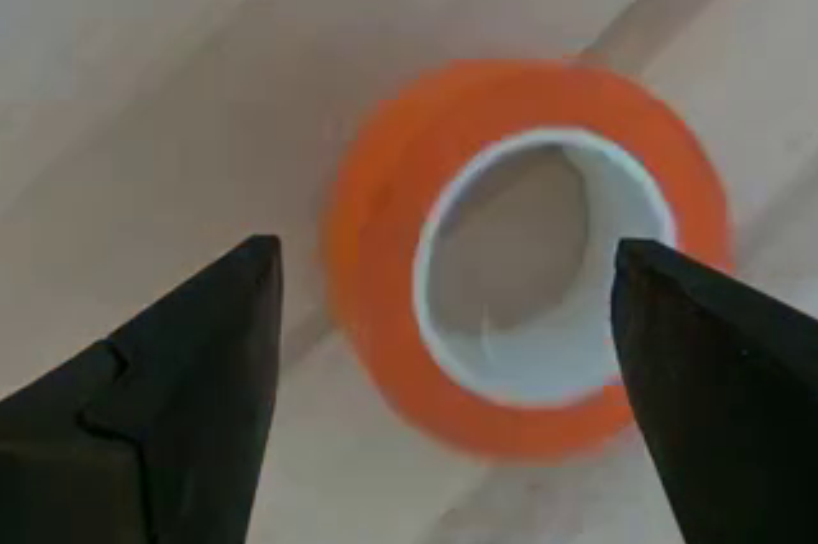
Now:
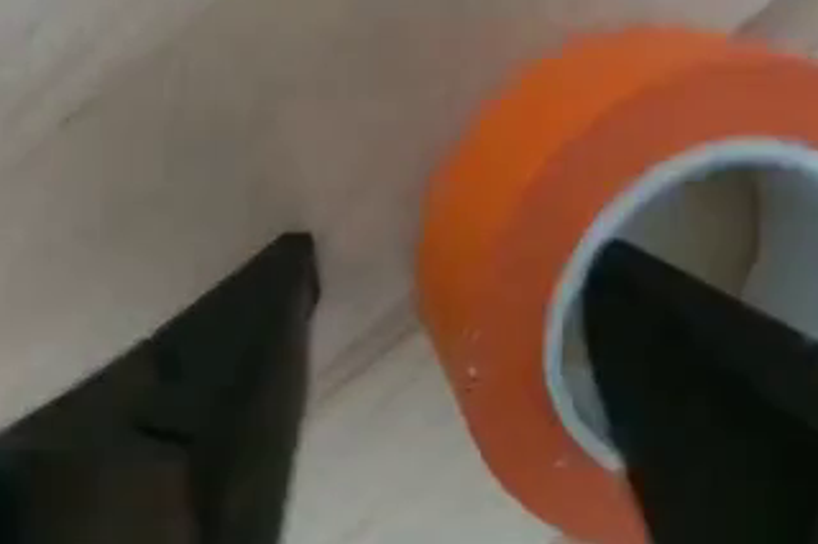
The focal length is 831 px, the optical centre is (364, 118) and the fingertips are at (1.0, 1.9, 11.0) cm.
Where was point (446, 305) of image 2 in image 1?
[343, 278]
